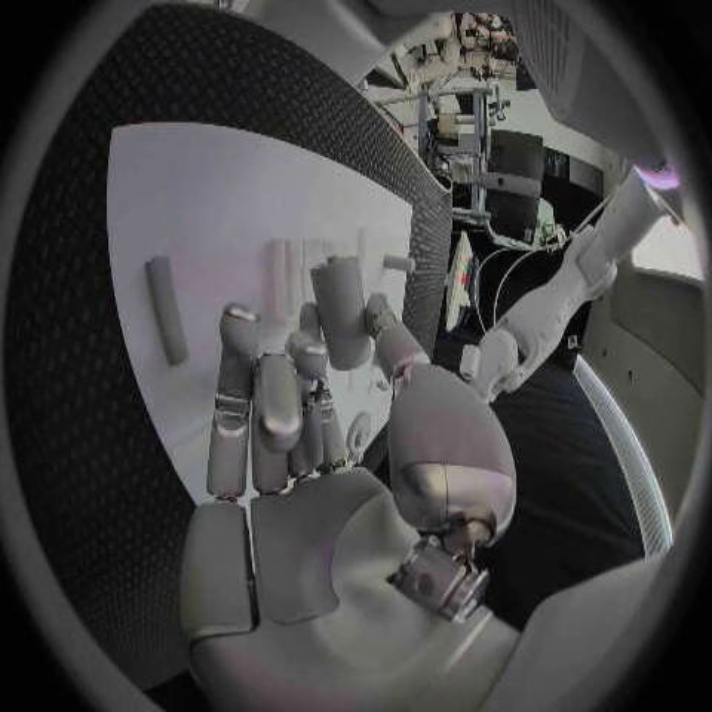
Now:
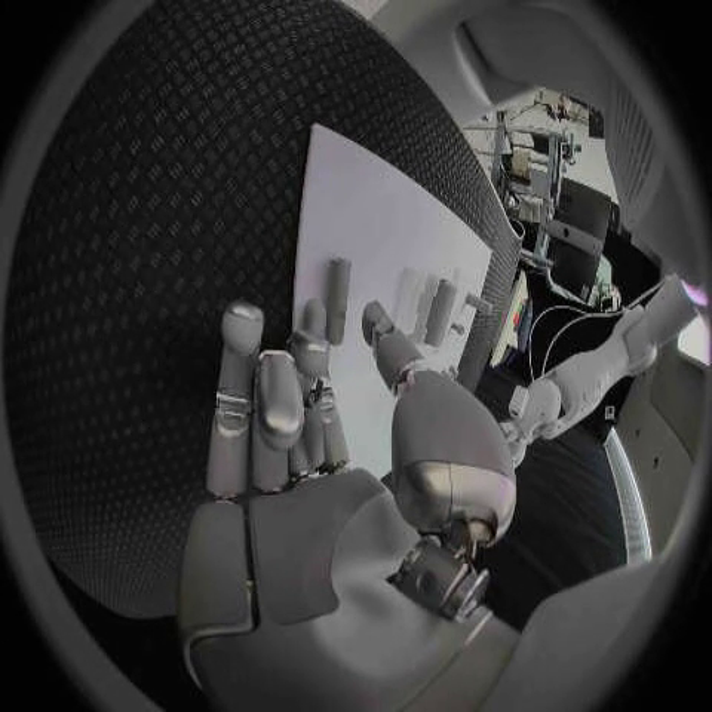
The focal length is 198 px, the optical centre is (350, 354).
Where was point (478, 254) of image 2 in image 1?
[393, 211]
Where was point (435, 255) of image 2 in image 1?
[319, 217]
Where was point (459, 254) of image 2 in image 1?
[360, 211]
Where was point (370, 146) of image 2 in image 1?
[191, 118]
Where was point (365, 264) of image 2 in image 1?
[206, 253]
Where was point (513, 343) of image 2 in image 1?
[466, 303]
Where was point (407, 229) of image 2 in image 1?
[263, 194]
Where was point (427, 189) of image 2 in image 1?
[290, 141]
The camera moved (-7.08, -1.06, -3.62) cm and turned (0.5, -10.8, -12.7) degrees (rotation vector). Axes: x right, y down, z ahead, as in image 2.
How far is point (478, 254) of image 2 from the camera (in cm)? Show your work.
In image 1: (393, 211)
Lens distortion: too large to triangulate
Depth ≈ 27.9 cm
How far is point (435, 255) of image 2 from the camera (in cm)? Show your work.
In image 1: (319, 217)
Lens distortion: too large to triangulate
Depth ≈ 20.4 cm
